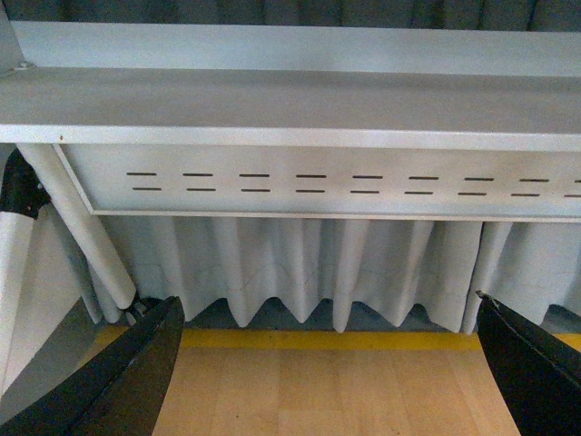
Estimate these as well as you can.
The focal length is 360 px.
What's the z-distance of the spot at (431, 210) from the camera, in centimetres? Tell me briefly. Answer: In camera coordinates, the spot at (431, 210) has a depth of 54.2 centimetres.
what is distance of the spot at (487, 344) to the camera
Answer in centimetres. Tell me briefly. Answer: The distance between the lens and the spot at (487, 344) is 9.3 centimetres.
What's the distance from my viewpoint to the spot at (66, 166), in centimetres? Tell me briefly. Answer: The distance between the lens and the spot at (66, 166) is 47.3 centimetres.
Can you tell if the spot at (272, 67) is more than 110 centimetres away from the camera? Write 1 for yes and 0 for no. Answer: 0
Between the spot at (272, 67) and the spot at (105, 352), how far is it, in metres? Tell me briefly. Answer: The distance from the spot at (105, 352) to the spot at (272, 67) is 0.490 metres.
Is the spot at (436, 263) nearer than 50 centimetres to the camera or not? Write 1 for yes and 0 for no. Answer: 0
